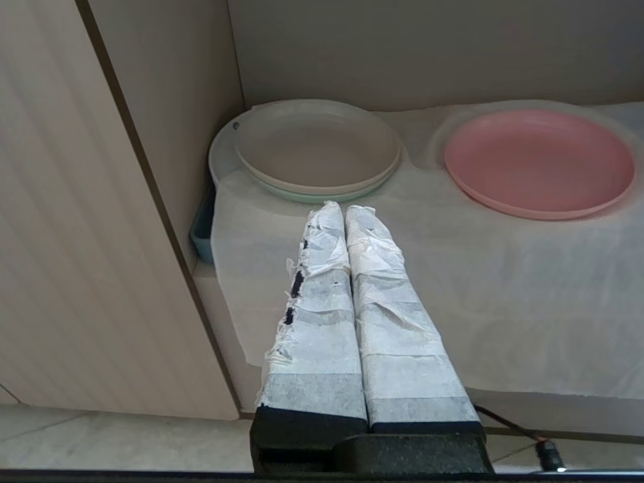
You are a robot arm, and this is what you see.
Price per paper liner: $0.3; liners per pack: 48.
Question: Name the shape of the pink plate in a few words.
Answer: Round and flat.

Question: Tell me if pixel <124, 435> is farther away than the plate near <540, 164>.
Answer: yes

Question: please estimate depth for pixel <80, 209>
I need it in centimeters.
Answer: 37.8 cm

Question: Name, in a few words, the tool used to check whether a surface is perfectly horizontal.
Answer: A spirit level.

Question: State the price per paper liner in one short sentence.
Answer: Each paper liner costs $0.3.

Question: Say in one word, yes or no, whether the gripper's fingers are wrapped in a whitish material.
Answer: Yes

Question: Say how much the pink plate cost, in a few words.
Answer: Can't tell from the photo.

